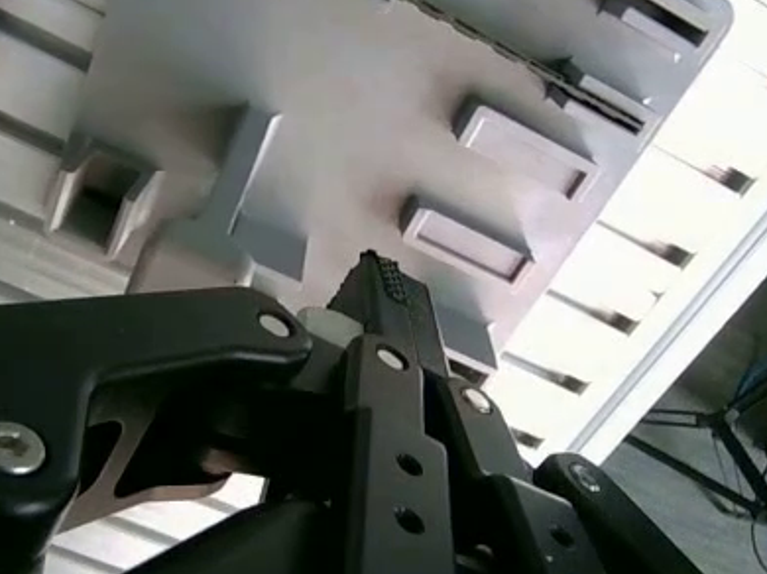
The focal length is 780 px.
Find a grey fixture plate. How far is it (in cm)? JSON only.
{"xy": [221, 24], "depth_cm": 30.1}
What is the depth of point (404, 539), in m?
0.084
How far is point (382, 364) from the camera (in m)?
0.121
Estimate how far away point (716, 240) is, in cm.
34.7
